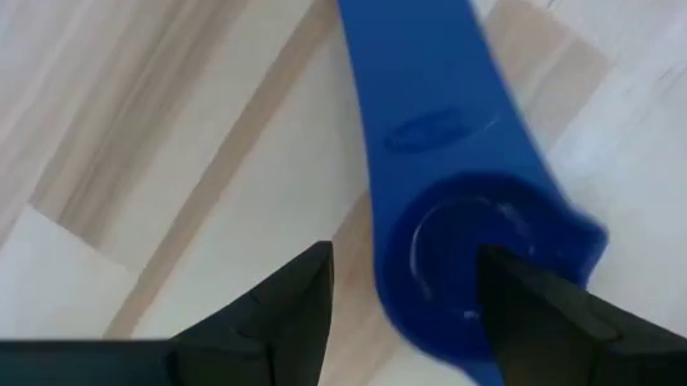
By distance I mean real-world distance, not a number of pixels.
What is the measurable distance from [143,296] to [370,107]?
94 mm

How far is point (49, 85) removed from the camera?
0.131m

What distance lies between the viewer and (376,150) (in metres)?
0.115

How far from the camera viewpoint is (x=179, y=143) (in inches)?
5.06

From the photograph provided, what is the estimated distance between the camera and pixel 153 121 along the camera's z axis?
5.06 inches

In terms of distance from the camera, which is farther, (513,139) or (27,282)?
(27,282)

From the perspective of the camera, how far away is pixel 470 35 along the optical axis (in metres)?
0.111

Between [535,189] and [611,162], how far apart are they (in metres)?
0.025

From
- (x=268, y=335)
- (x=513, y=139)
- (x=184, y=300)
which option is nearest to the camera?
(x=268, y=335)

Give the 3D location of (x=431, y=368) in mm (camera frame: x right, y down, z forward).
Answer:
(28, 55, 128)

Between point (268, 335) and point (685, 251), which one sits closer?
point (268, 335)

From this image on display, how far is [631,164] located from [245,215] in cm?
11.4

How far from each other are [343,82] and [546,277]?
7.5cm

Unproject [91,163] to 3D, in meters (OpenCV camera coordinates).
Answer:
(-0.079, -0.009, 0.133)

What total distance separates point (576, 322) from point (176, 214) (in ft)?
0.371

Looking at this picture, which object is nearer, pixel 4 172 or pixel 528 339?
pixel 528 339

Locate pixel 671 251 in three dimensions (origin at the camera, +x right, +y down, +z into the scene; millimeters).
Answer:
(95, 17, 114)

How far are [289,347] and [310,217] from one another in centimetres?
6.1

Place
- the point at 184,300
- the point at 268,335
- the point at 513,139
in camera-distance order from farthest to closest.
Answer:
the point at 184,300 > the point at 513,139 > the point at 268,335

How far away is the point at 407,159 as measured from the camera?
0.113m

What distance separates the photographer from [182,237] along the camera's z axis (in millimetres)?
132

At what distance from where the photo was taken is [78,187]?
13.4 centimetres

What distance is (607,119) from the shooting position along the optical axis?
0.112 metres
